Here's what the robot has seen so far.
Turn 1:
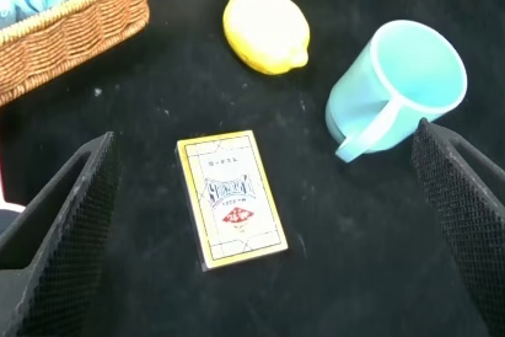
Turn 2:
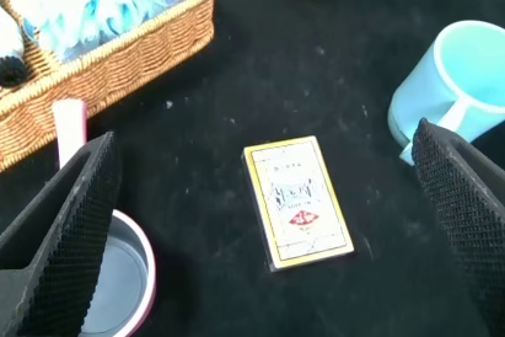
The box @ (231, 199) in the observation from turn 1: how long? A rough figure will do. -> 97 millimeters.
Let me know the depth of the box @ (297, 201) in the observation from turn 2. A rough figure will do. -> 304 millimeters.
